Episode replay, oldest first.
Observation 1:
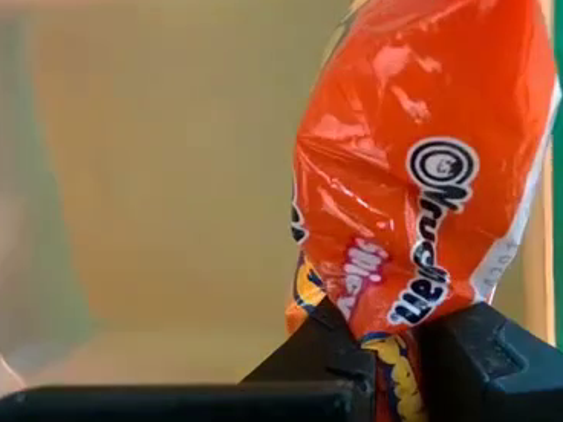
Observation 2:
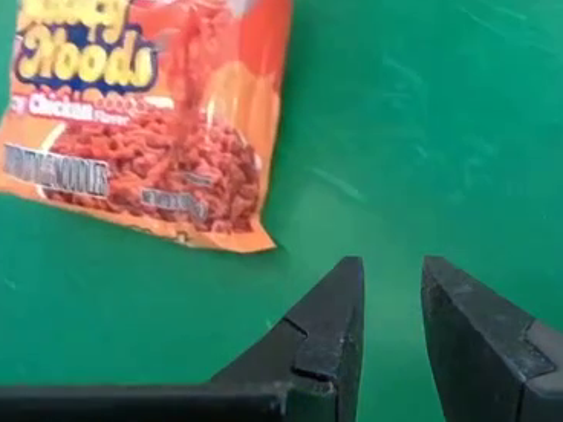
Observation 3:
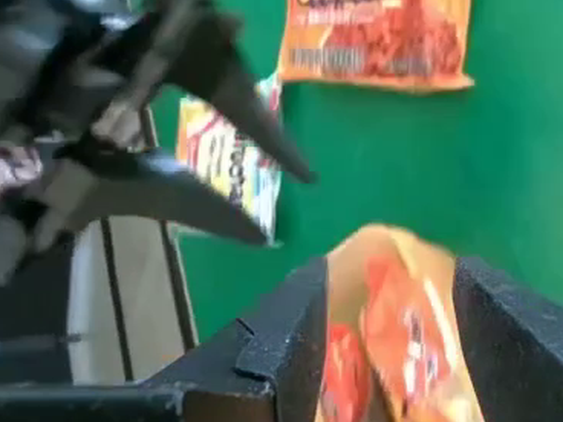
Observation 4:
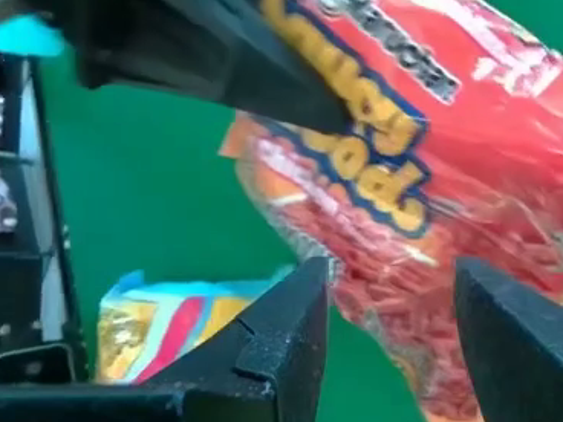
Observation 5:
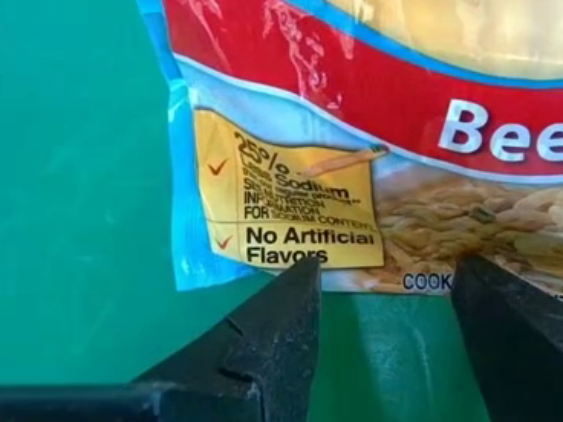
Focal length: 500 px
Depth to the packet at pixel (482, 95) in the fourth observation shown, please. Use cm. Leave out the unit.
11.6
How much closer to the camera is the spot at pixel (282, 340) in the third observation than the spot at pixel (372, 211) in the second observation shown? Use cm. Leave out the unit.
10.6
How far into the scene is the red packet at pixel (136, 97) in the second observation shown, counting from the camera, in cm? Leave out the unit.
20.3
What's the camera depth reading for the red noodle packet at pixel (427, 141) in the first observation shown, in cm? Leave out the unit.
7.0
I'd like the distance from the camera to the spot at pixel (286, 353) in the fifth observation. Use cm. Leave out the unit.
7.1
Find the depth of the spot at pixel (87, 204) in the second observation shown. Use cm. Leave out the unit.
21.9
